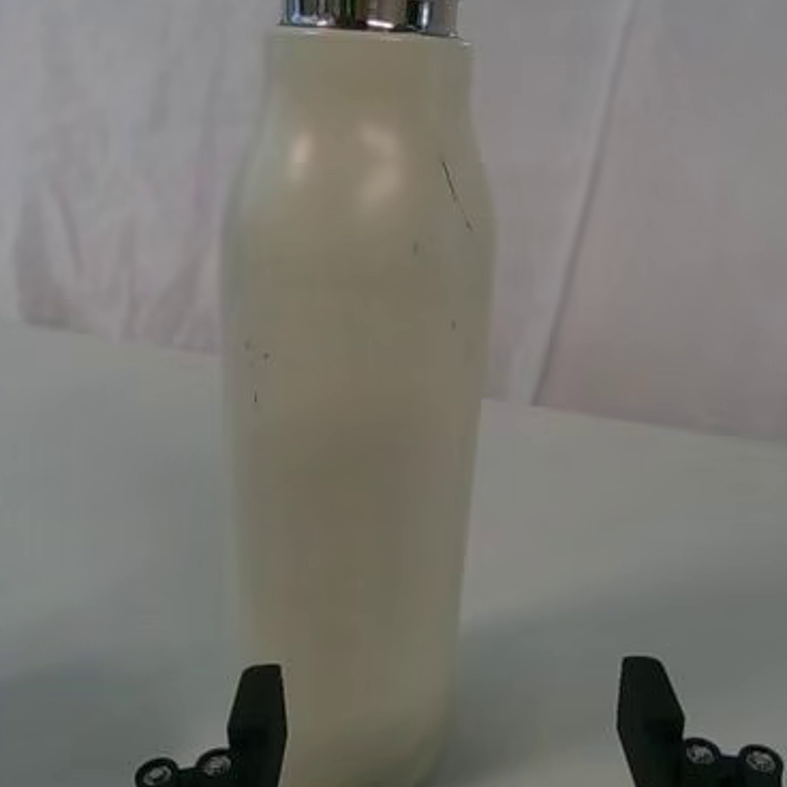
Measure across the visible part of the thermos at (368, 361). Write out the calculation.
Physical size ≈ 6.0 cm
Edges: (223, 361), (486, 361)
Apparent size = 486 - 223 = 263 px
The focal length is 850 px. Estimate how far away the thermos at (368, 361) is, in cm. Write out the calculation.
Distance = focal length * physical size / apparent size = 850 * 6.0 / 263 = 19.4 cm
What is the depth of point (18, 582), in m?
0.333
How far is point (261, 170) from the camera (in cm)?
17.0
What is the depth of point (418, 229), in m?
0.169
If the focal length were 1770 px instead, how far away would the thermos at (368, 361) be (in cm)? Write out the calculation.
Distance = focal length * physical size / apparent size = 1770 * 6.0 / 263 = 40.4 cm
